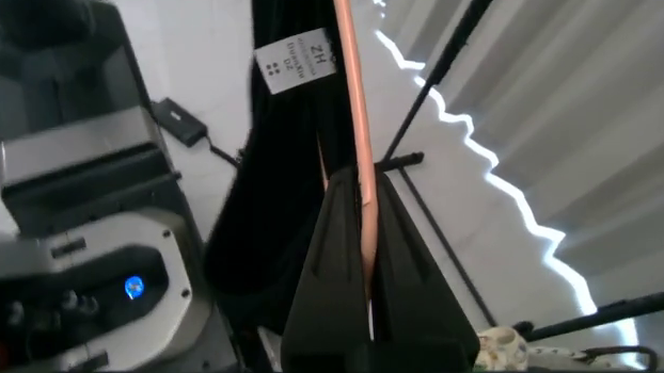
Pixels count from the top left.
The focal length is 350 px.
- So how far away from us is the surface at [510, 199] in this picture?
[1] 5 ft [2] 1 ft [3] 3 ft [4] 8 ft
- [1]
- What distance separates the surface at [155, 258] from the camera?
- 1 ft.
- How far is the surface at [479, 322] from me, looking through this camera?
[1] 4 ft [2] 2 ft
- [1]
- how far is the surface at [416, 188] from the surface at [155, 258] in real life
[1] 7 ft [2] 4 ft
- [2]
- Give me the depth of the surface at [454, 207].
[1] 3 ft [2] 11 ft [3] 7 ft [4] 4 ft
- [4]
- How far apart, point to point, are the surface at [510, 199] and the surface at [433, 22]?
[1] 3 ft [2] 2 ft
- [1]
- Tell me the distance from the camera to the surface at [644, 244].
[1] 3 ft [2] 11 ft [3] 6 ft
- [1]
